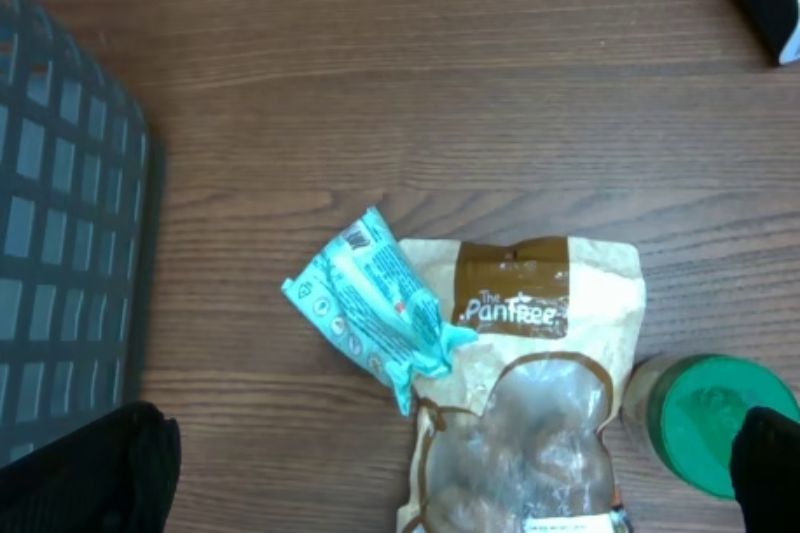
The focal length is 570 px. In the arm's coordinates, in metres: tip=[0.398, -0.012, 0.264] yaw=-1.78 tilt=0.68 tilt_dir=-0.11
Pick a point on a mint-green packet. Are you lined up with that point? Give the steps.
Mint-green packet: at (358, 294)
Spot straight below the gripper: (468, 385)
Offset right in the picture ≈ -0.064 m
Offset up in the picture ≈ 0.051 m
Picture right, in the arm's axes = (cos(yaw), sin(yaw)) = (cos(-1.78), sin(-1.78)) = (-0.208, -0.978)
Picture up, in the arm's axes = (-sin(yaw), cos(yaw)) = (0.978, -0.208)
Move = offset right × picture right + offset up × picture up = -0.064 × (-0.208, -0.978) + 0.051 × (0.978, -0.208) = (0.063, 0.052) m
Goal = tip + move = (0.398, -0.012) + (0.063, 0.052) = (0.461, 0.040) m
Length of the move = √(0.063² + 0.052²) = 0.082 m
Lined up (within 0.02 m)? 0.082 ≥ 0.02, so no
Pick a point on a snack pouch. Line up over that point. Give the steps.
Snack pouch: at (514, 488)
Spot straight below the gripper: (468, 385)
Offset right in the picture ≈ 0.026 m
Offset up in the picture ≈ -0.055 m
Picture right, in the arm's axes = (cos(yaw), sin(yaw)) = (cos(-1.78), sin(-1.78)) = (-0.208, -0.978)
Picture up, in the arm's axes = (-sin(yaw), cos(yaw)) = (0.978, -0.208)
Move = offset right × picture right + offset up × picture up = 0.026 × (-0.208, -0.978) + (-0.055) × (0.978, -0.208) = (-0.059, -0.014) m
Goal = tip + move = (0.398, -0.012) + (-0.059, -0.014) = (0.339, -0.026) m
Length of the move = √((-0.059)² + (-0.014)²) = 0.061 m
Lined up already (within 0.02 m)? 0.061 ≥ 0.02, so no
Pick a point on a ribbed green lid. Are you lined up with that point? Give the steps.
Ribbed green lid: at (711, 387)
Spot straight below the gripper: (468, 385)
Offset right in the picture ≈ 0.116 m
Offset up in the picture ≈ 0.002 m
Picture right, in the arm's axes = (cos(yaw), sin(yaw)) = (cos(-1.78), sin(-1.78)) = (-0.208, -0.978)
Picture up, in the arm's axes = (-sin(yaw), cos(yaw)) = (0.978, -0.208)
Move = offset right × picture right + offset up × picture up = 0.116 × (-0.208, -0.978) + 0.002 × (0.978, -0.208) = (-0.022, -0.114) m
Goal = tip + move = (0.398, -0.012) + (-0.022, -0.114) = (0.376, -0.126) m
Length of the move = √((-0.022)² + (-0.114)²) = 0.116 m
Lined up (within 0.02 m)? 0.116 ≥ 0.02, so no
